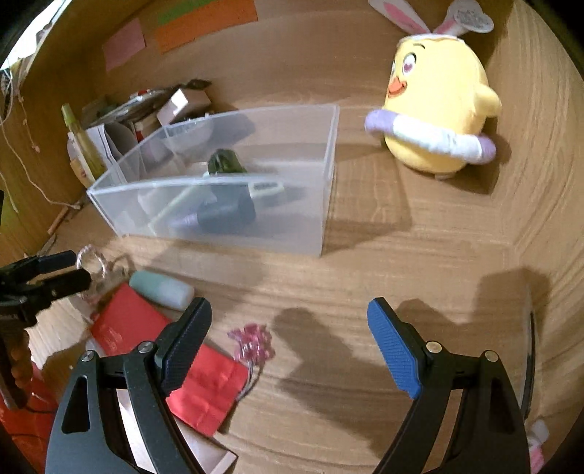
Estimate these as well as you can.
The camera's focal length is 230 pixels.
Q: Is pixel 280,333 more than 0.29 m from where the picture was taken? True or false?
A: false
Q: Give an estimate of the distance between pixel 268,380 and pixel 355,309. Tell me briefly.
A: They're about 0.073 m apart.
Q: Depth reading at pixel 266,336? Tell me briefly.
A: Around 0.138 m.
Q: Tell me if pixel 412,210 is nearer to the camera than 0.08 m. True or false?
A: false
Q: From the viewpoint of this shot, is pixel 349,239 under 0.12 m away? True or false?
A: false
